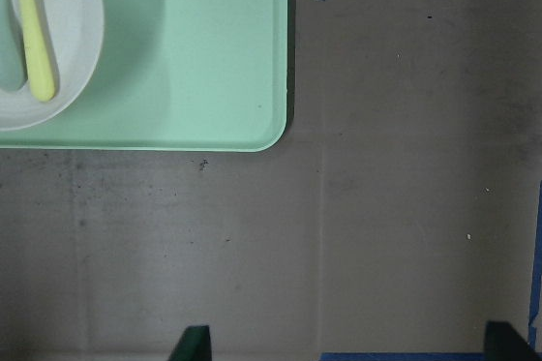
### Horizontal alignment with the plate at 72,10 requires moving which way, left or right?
left

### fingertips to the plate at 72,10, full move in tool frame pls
Left by 24.0 cm, then up by 18.4 cm, then forward by 27.9 cm

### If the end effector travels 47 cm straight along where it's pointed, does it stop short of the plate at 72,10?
No

